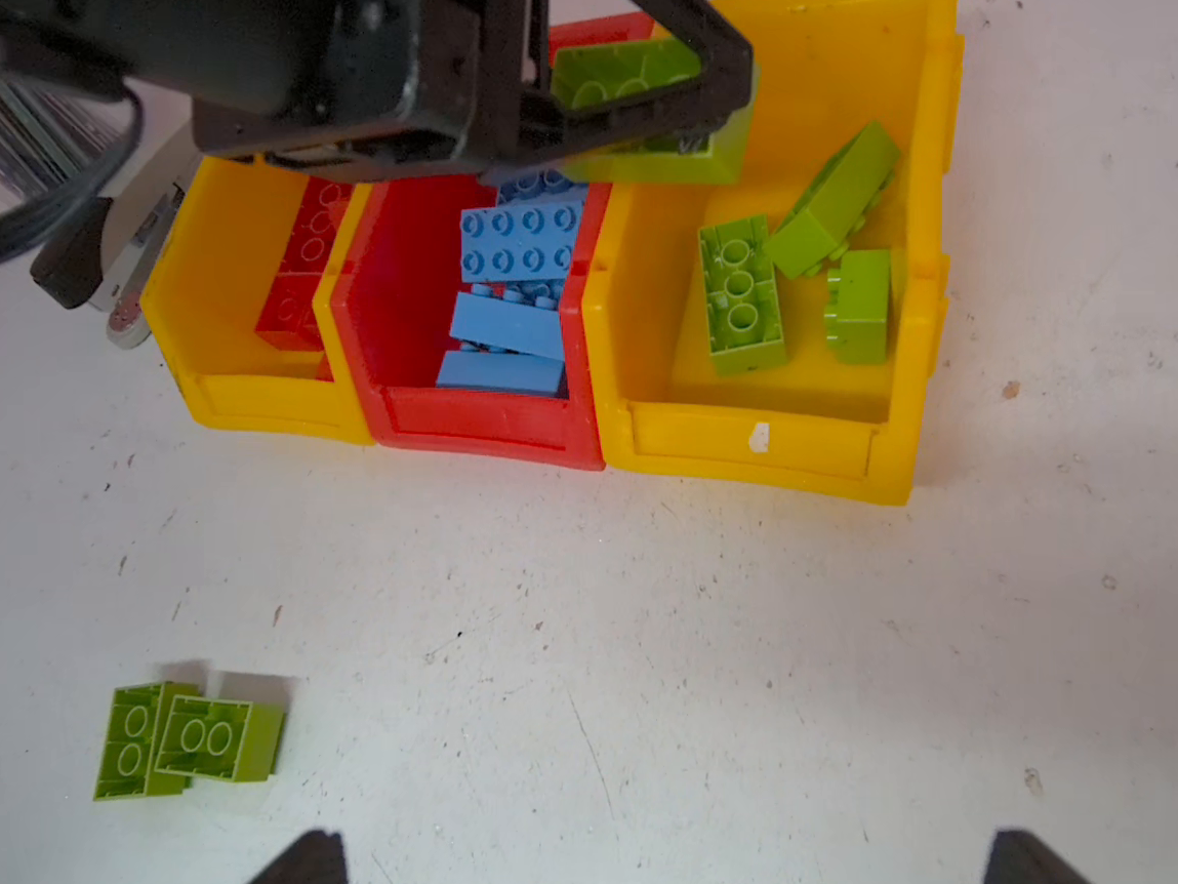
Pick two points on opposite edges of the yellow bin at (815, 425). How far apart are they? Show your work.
True span ≈ 12.0 cm
Opposite edges: (611, 197), (939, 241)
Span in pixels = √((939 - 611)² + (241 - 197)²) = 331 px
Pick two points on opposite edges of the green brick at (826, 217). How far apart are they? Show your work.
True span ≈ 7.3 cm
Opposite edges: (786, 274), (887, 133)
Span in pixels = √((887 - 786)² + (274 - 133)²) = 173 px
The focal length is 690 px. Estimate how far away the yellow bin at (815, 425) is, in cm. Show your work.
Depth = focal length · true span / span in pixels = 690 · 12.0 / 331 = 25.0 cm
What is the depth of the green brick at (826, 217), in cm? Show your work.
Depth = focal length · true span / span in pixels = 690 · 7.3 / 173 = 29.1 cm
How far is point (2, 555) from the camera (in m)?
0.428
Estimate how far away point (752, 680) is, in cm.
27.1
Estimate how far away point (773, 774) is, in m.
0.258
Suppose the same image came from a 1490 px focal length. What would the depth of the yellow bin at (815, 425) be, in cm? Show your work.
Depth = focal length · true span / span in pixels = 1490 · 12.0 / 331 = 54.0 cm
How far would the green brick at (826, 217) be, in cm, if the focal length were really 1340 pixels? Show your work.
Depth = focal length · true span / span in pixels = 1340 · 7.3 / 173 = 56.5 cm
